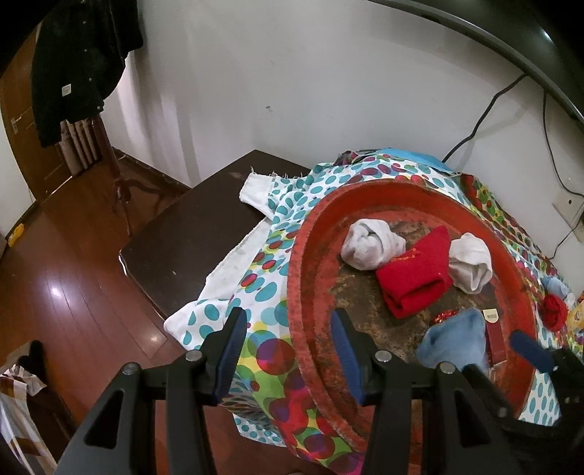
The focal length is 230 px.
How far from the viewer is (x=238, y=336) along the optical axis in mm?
99

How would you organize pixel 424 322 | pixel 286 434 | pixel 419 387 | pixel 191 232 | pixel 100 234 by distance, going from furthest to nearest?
pixel 100 234, pixel 191 232, pixel 424 322, pixel 286 434, pixel 419 387

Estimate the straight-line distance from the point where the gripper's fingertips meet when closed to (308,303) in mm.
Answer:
60

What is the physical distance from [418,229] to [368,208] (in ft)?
0.244

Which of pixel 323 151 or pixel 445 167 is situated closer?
pixel 445 167

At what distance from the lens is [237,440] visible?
21.13 inches

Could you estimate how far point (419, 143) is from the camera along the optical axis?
14.44 inches

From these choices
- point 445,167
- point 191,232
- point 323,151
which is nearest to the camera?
point 445,167

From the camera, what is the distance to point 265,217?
0.457 metres

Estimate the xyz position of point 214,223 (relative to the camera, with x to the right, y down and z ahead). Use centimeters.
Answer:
(-14.9, -5.7, 43.7)

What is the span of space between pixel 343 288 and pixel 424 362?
10.1cm

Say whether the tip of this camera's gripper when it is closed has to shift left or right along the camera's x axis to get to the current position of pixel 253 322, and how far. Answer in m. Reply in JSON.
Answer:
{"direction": "left", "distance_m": 0.028}

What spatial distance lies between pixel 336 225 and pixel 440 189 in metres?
0.207

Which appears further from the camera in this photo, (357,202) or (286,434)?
(357,202)

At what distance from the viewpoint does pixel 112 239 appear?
980mm

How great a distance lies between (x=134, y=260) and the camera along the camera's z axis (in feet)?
1.206

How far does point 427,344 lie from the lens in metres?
0.147

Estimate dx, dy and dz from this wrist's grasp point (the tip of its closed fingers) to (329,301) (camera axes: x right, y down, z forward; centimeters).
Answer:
(3.7, 0.9, 6.1)

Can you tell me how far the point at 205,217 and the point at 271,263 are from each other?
0.867ft

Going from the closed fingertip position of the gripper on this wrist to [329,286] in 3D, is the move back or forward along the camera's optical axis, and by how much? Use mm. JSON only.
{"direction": "forward", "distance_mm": 70}

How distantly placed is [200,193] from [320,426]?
50.9 cm

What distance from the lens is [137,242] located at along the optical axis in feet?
1.291

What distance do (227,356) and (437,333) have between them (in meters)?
0.162

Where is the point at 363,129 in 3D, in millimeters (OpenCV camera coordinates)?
(168, -270, 424)

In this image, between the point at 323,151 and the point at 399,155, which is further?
the point at 323,151

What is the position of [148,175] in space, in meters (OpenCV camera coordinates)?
(-0.920, -0.501, 1.206)

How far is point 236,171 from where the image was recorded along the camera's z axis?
1.811ft
